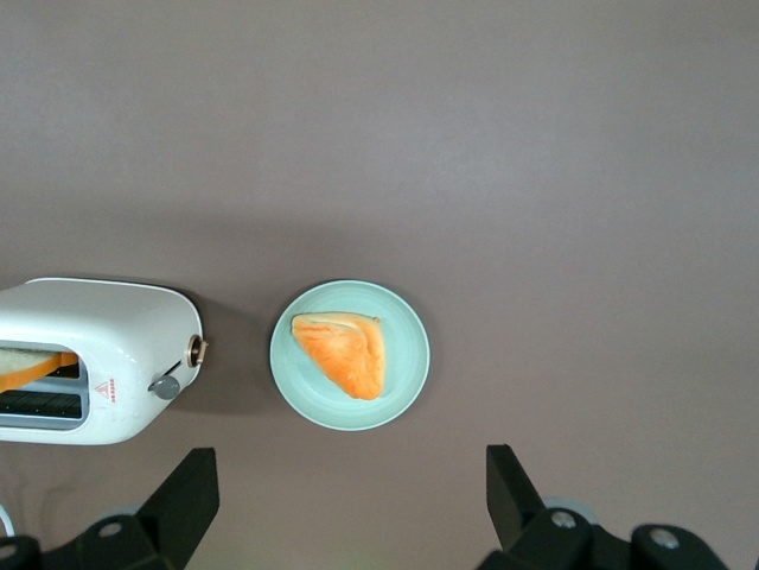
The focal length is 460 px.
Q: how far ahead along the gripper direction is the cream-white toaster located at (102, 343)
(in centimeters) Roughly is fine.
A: ~26cm
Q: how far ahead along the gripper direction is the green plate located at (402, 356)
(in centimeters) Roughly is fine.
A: ~42cm
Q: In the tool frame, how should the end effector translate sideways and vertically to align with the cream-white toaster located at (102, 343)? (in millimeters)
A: 255mm left, then 35mm down
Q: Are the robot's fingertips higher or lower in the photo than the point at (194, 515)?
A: higher
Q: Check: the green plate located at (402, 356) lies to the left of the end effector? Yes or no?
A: no
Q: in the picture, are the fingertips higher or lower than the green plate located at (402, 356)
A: lower
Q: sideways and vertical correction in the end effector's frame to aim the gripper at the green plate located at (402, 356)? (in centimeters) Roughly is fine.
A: 3cm right, then 9cm down
